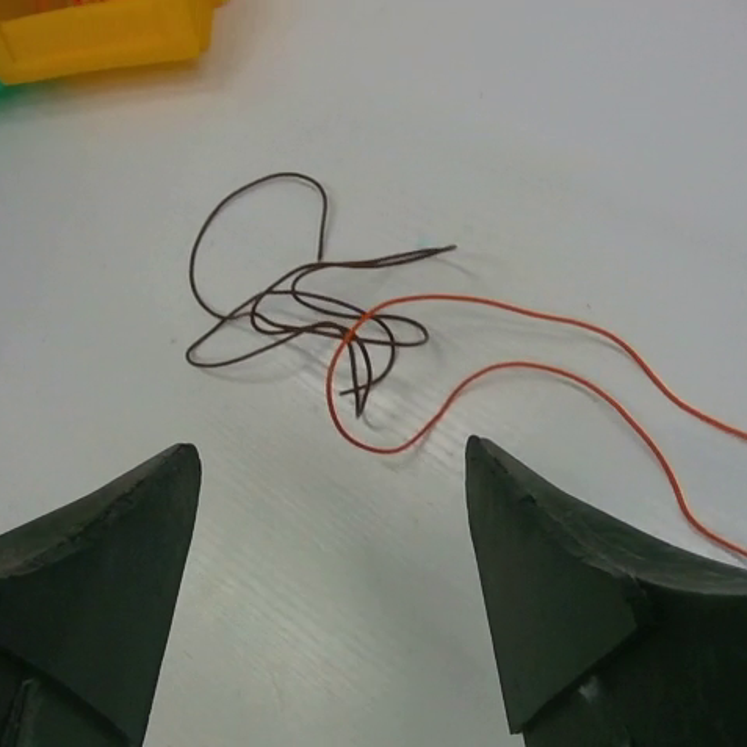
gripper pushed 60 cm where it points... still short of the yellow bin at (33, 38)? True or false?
false
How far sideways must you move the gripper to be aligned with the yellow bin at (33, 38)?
About 155 mm to the left.
